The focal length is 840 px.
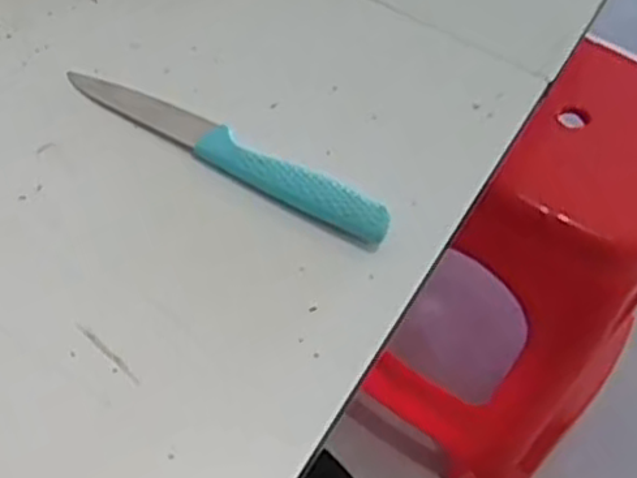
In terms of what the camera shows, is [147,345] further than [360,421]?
No

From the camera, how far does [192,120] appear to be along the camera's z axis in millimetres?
427

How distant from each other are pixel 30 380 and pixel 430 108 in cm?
25.6

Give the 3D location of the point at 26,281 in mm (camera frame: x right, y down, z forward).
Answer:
(-129, 19, 361)

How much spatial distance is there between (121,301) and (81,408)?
52mm

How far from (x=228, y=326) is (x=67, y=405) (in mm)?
78

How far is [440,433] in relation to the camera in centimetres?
112.7

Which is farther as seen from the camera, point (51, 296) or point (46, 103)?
point (46, 103)

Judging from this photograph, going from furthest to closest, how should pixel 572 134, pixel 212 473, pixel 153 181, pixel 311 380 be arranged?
pixel 572 134 → pixel 153 181 → pixel 311 380 → pixel 212 473

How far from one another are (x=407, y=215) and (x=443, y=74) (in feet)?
0.340

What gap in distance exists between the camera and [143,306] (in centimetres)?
36.4

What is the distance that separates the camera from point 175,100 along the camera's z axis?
1.441ft

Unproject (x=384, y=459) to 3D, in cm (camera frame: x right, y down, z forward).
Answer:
(8.6, 29.2, 114.5)

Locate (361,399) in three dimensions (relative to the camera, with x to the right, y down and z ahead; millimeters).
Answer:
(56, 218, 1174)

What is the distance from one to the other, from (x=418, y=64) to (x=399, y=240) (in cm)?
12.4

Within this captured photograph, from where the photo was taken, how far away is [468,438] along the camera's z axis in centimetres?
111.3

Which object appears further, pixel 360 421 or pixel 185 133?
pixel 360 421

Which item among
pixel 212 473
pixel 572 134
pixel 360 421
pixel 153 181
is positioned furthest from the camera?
pixel 360 421

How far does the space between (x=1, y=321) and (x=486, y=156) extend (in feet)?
0.837

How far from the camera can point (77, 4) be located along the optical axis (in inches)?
18.62

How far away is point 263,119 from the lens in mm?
447

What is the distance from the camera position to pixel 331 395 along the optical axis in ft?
1.173

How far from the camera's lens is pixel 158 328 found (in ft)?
1.178
